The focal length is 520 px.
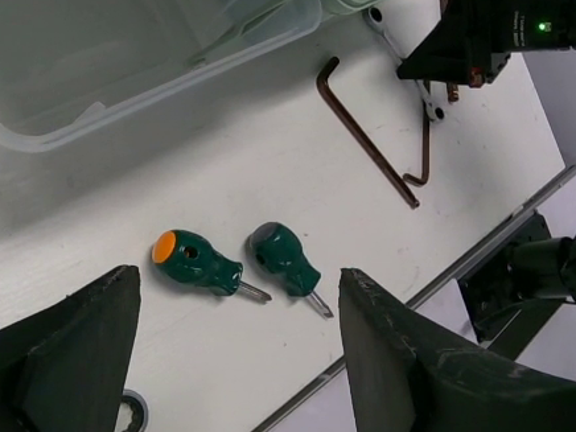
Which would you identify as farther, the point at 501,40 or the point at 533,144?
the point at 533,144

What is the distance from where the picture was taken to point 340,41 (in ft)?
1.61

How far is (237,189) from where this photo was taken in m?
0.39

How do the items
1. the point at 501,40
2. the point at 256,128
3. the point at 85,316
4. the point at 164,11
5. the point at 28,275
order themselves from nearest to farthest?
the point at 85,316 < the point at 28,275 < the point at 164,11 < the point at 256,128 < the point at 501,40

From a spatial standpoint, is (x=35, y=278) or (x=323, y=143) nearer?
(x=35, y=278)

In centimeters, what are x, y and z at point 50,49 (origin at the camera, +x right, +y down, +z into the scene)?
(-14.9, -10.5, 31.7)

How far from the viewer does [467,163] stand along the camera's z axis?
587mm

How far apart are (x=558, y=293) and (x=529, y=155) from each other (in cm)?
21.1

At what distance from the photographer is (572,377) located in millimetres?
646

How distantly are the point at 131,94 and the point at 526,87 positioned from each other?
0.57 metres

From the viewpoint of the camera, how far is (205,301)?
352 millimetres

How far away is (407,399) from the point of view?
0.08 metres

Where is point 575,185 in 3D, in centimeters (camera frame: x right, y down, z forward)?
(39.8, -4.2, 74.0)

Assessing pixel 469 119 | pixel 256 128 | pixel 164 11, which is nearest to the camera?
pixel 164 11

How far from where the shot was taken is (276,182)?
412 millimetres

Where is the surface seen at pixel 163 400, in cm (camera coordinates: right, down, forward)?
(-7.9, 11.7, 32.1)

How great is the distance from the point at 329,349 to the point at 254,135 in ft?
0.59

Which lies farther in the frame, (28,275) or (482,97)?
(482,97)

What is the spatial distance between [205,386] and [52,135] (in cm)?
20.2

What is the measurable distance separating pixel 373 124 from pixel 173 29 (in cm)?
21.1

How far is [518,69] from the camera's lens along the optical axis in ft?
2.32

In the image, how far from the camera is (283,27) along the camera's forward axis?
0.978ft

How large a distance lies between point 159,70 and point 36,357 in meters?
0.31
